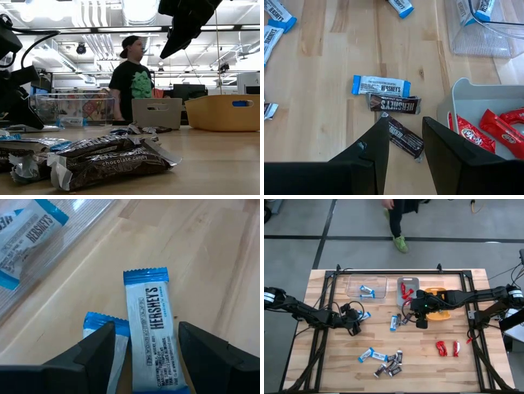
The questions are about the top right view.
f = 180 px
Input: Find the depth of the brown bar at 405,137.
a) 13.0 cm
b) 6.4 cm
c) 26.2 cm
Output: c
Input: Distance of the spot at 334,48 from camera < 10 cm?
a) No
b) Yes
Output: a
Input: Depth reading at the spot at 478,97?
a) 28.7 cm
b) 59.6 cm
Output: a
